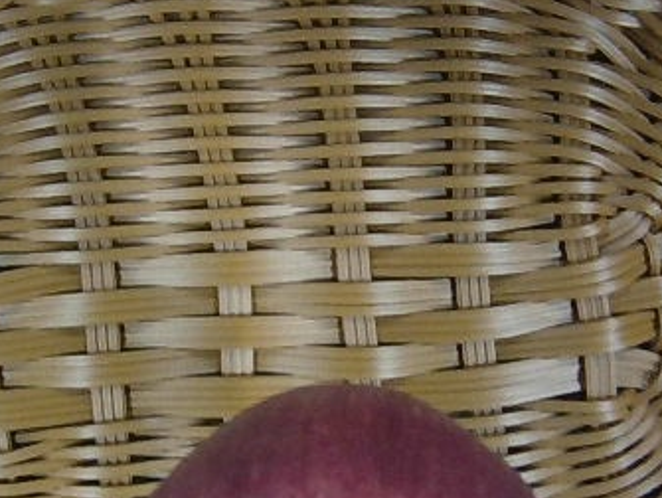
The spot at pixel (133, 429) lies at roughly 231 mm from the camera.
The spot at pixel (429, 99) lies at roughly 237 mm from the camera.
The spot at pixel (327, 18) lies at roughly 231 mm from the camera.
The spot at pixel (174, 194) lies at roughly 229 mm from the camera.
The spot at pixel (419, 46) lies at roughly 234 mm from the camera.
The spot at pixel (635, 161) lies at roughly 244 mm from the camera.
